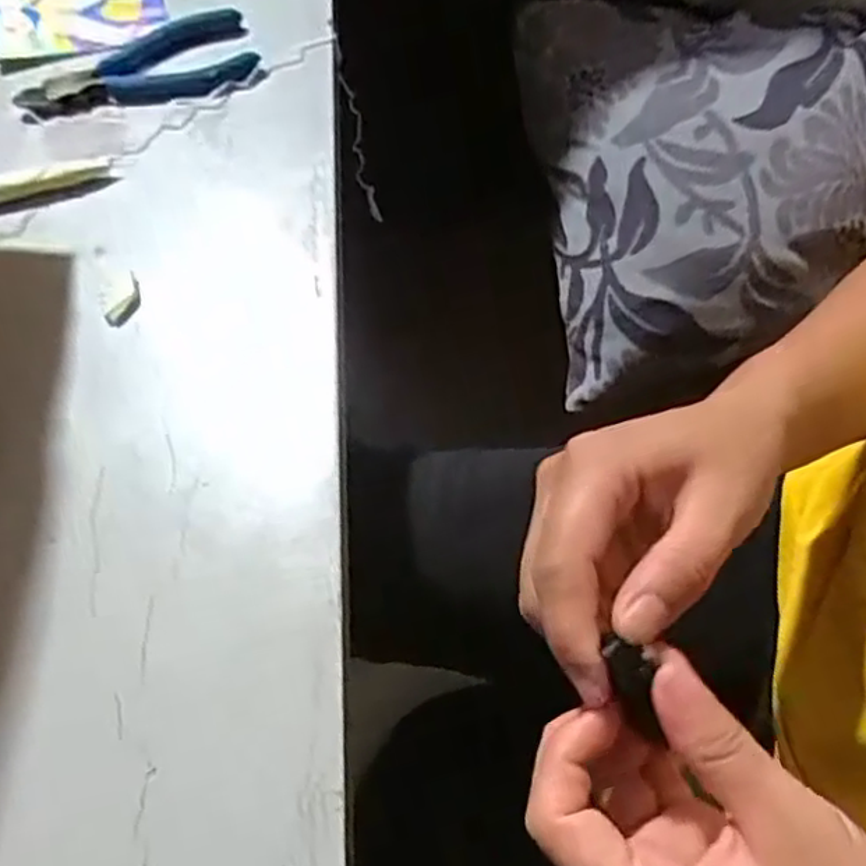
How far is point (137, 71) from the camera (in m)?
0.453
